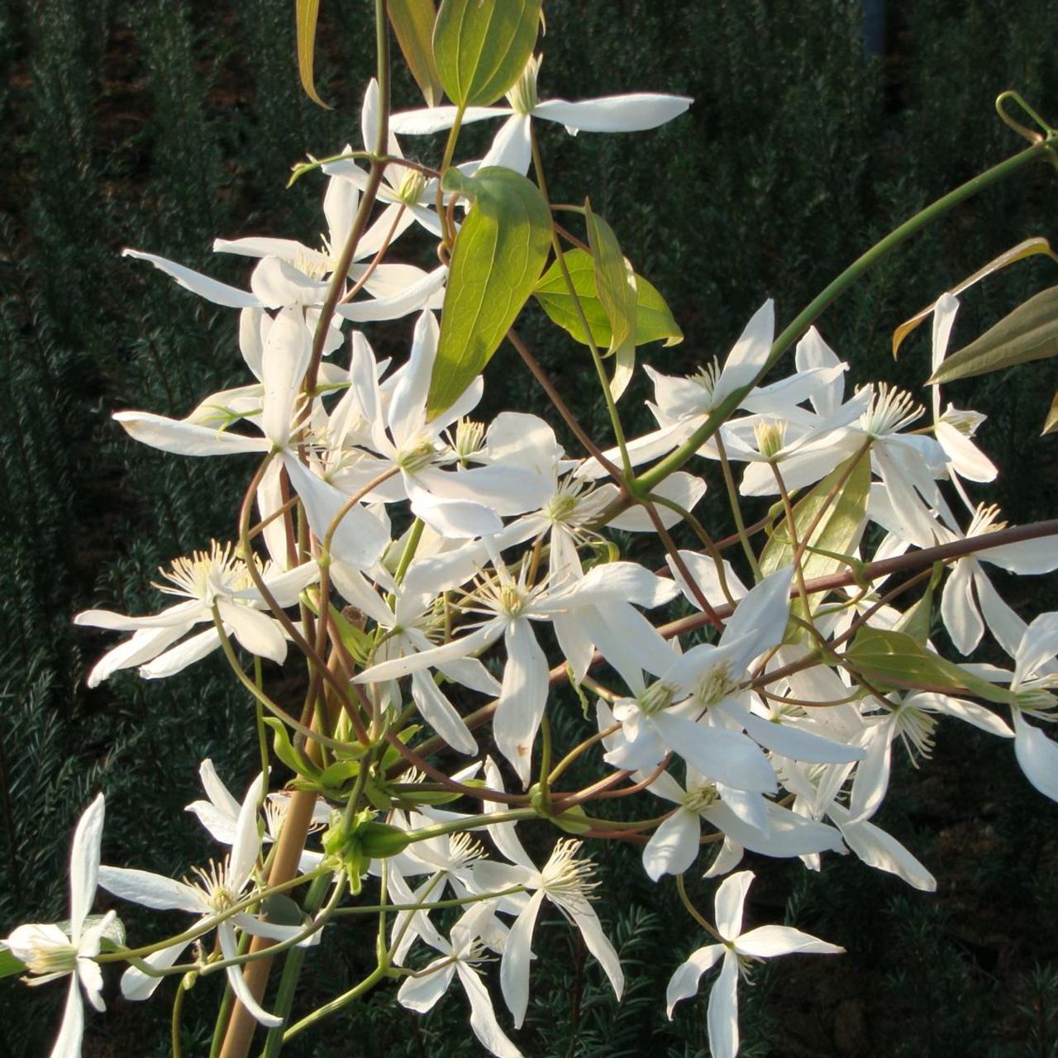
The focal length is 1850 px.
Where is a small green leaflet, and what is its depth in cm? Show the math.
Pixel: (488, 274)
Edge pixels: (431, 418), (516, 173)
Span in the image = sqrt((516 - 431)^2 + (418 - 173)^2) = 259 px
Physical span: about 4.5 cm
Depth = focal length * physical span / span in the image = 1850 * 4.5 / 259 = 32.1 cm
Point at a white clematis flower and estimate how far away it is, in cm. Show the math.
Pixel: (205, 907)
Edge pixels: (146, 998), (263, 778)
Span in the image = sqrt((263 - 146)^2 + (998 - 778)^2) = 249 px
Physical span: about 5.0 cm
Depth = focal length * physical span / span in the image = 1850 * 5.0 / 249 = 37.1 cm
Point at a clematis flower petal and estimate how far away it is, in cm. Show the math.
Pixel: (615, 111)
Edge pixels: (535, 116), (693, 101)
Span in the image = sqrt((693 - 535)^2 + (116 - 101)^2) = 159 px
Physical span: about 3.1 cm
Depth = focal length * physical span / span in the image = 1850 * 3.1 / 159 = 36.1 cm
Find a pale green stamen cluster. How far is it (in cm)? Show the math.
Pixel: (208, 574)
Edge pixels: (154, 582), (270, 564)
Span in the image = sqrt((270 - 154)^2 + (582 - 564)^2) = 117 px
Physical span: about 2.4 cm
Depth = focal length * physical span / span in the image = 1850 * 2.4 / 117 = 37.9 cm
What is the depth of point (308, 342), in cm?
34.4
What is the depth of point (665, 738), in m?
0.33
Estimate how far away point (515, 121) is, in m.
0.37
